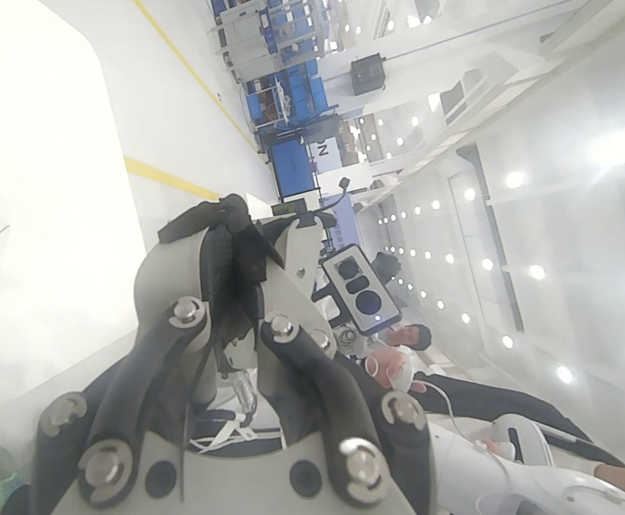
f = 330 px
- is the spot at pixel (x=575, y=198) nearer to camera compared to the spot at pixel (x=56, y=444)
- no
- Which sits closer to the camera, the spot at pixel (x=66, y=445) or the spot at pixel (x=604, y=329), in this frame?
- the spot at pixel (x=66, y=445)
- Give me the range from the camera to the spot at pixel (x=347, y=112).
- 5.87 m
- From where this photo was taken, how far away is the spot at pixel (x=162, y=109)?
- 2.39 m
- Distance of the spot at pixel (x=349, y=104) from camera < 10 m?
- yes
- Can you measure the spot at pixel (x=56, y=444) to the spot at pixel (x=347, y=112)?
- 6.36 m
